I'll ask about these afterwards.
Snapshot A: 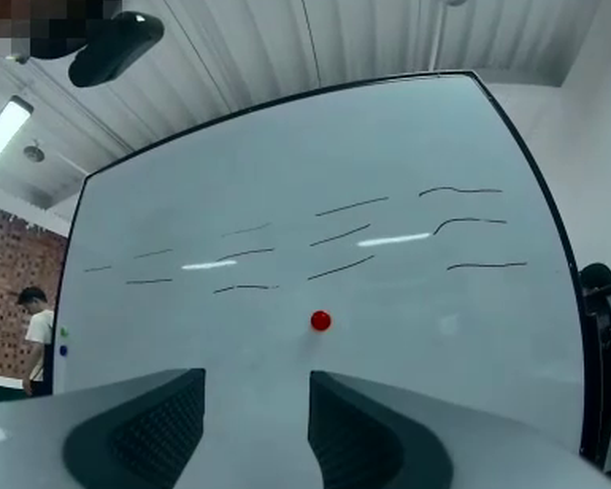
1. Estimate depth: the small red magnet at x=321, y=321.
14.0 in
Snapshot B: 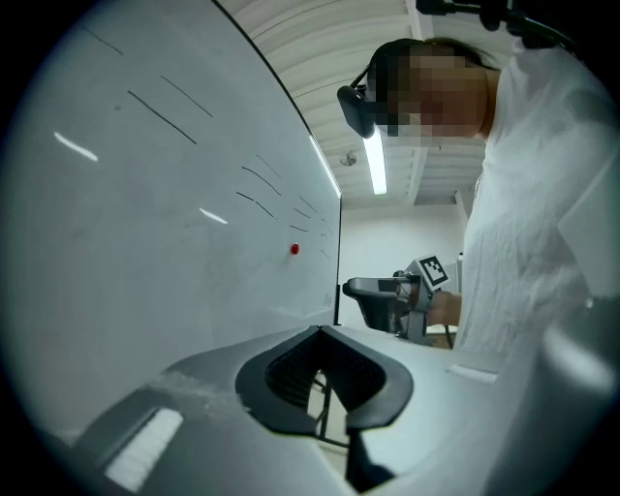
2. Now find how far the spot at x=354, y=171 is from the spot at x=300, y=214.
87.0 in
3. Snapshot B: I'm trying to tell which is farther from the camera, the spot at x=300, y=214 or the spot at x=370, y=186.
the spot at x=370, y=186
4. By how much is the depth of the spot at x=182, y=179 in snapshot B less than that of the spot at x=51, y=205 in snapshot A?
77.4 in
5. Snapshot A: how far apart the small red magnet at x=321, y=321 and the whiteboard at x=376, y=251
5.4 in
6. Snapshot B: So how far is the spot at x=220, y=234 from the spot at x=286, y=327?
10.9 in
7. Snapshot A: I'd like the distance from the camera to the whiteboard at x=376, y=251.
15.0 in
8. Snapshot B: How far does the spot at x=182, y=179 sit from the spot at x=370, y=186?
110.2 in
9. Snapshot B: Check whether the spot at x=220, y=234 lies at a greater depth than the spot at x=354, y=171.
no
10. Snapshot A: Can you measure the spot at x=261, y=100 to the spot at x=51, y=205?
122.9 in
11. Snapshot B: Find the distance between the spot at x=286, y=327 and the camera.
13.6 in
